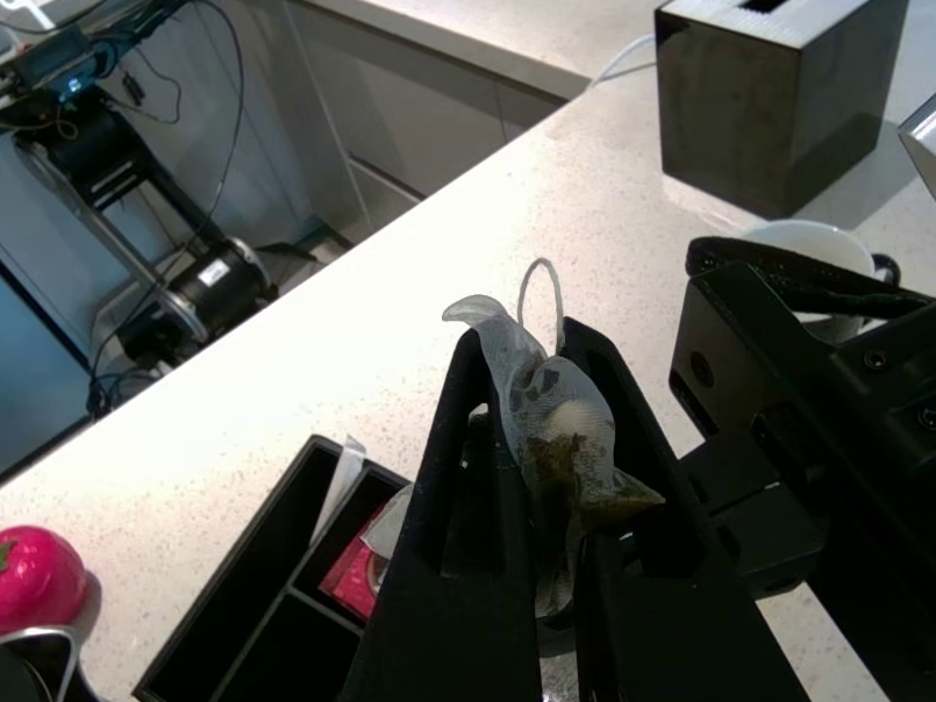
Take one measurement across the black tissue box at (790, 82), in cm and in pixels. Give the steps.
Physical size ≈ 18.3 cm
Endpoints: (656, 55), (886, 102)
Size in pixels = √((886 - 656)² + (102 - 55)²) = 235 px
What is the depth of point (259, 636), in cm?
38.4
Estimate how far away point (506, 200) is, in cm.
69.4
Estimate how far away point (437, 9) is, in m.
0.968
